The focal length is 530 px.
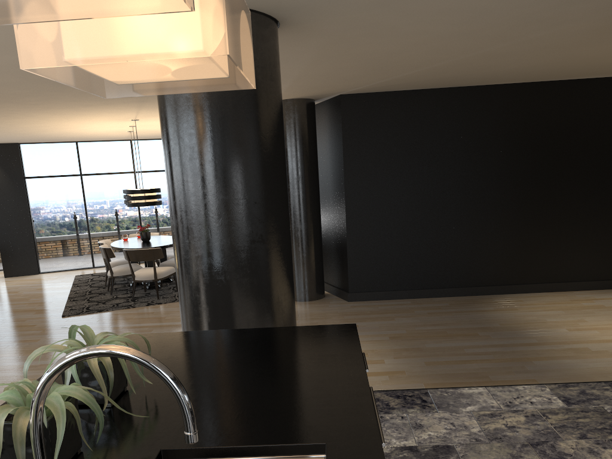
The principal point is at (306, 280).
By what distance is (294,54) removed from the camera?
4.41 meters

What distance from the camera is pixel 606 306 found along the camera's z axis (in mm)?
6284

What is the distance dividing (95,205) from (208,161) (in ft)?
30.6

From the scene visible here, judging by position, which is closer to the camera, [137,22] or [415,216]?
[137,22]

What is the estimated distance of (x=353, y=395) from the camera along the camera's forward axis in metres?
1.60

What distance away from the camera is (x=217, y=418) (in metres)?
1.50

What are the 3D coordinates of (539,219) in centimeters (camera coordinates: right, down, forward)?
(310, -80, 698)

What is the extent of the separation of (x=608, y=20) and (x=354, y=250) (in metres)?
3.91

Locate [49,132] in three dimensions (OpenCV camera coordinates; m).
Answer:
(-4.47, -2.57, 9.19)

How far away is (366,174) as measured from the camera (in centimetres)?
694

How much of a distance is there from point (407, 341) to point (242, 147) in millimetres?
2991

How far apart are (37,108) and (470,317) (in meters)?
5.82

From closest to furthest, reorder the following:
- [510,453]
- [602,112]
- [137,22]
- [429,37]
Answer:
[137,22] < [510,453] < [429,37] < [602,112]

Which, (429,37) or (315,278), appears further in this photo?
(315,278)

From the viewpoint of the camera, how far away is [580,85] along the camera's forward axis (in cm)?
664

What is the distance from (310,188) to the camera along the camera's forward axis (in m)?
7.17

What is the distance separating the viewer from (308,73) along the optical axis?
5.27m

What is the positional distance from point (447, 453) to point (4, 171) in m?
11.0

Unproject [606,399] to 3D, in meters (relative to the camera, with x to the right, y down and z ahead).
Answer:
(1.92, 0.76, 3.37)

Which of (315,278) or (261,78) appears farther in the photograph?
(315,278)

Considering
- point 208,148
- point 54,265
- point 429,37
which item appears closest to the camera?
point 208,148

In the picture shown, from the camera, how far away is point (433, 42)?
14.0 feet

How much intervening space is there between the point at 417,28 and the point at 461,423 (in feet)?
9.10
